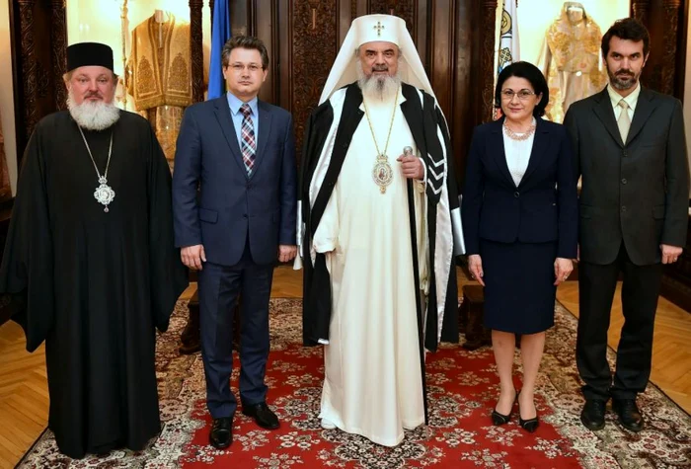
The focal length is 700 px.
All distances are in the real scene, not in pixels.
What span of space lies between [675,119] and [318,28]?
417cm

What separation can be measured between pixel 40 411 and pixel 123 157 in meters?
1.60

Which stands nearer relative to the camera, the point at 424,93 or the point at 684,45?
the point at 424,93

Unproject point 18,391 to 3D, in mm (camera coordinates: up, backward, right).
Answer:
(-901, -4020, -1879)

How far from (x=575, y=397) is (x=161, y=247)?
235 centimetres

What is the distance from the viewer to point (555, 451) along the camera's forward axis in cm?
321

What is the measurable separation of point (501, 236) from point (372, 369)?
0.86 meters

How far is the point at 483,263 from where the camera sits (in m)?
3.41

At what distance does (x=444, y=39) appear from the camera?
6773 mm

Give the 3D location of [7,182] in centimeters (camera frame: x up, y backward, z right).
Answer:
(43, -576, -278)

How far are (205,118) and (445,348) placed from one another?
7.98ft

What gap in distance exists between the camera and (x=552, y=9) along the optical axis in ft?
23.5

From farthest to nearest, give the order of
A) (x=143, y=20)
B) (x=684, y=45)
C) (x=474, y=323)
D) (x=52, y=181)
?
(x=143, y=20) > (x=684, y=45) > (x=474, y=323) > (x=52, y=181)

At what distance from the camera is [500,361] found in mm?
3490

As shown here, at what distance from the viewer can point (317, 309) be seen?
3.37 m

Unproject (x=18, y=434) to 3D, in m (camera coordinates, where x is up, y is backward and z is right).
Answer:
(-0.99, -3.45, -1.61)

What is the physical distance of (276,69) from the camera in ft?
22.3

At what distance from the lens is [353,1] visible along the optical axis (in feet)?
21.8

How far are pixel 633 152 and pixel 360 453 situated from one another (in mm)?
1872

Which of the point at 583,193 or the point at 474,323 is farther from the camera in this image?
the point at 474,323

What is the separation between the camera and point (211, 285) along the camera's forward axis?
10.6ft

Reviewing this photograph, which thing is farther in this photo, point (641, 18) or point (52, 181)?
point (641, 18)

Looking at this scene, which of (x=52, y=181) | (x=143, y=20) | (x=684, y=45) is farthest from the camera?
(x=143, y=20)
